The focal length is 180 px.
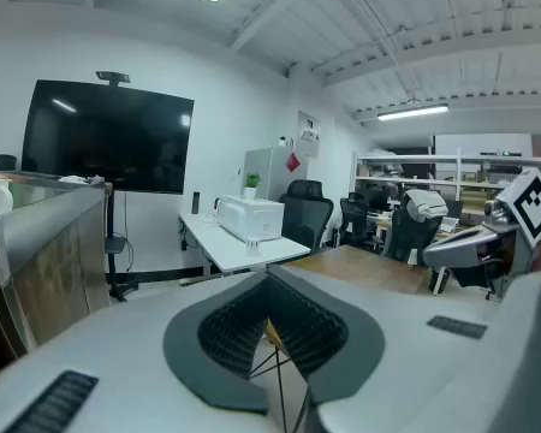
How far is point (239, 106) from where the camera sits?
6.032 feet

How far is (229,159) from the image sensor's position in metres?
1.92

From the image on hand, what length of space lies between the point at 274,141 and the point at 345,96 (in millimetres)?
1998

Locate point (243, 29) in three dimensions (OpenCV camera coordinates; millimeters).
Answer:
(-282, -1944, 1276)

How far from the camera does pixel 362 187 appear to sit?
12.420 ft

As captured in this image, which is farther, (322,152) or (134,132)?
(322,152)

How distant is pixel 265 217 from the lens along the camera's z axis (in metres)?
1.18

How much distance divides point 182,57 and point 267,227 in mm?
1917

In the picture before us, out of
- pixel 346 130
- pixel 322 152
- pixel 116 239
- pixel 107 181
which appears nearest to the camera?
pixel 107 181

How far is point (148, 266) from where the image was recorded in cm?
164.9

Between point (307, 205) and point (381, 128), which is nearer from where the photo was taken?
point (307, 205)

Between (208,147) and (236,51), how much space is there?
1.29 m

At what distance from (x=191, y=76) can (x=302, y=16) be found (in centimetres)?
134.2

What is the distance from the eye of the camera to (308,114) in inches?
87.96

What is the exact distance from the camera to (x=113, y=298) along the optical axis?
1214mm

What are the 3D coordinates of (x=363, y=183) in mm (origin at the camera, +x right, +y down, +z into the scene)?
(2096, -684, 3780)

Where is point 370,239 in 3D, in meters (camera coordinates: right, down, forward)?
(1.696, 0.444, 2.922)

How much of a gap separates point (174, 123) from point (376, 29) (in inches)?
79.01

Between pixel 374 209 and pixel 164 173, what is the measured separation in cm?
347.1

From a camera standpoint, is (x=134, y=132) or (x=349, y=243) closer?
(x=134, y=132)

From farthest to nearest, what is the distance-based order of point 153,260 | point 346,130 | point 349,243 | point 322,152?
point 346,130
point 349,243
point 322,152
point 153,260

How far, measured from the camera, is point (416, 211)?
1.28 meters

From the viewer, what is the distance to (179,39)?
1.21m
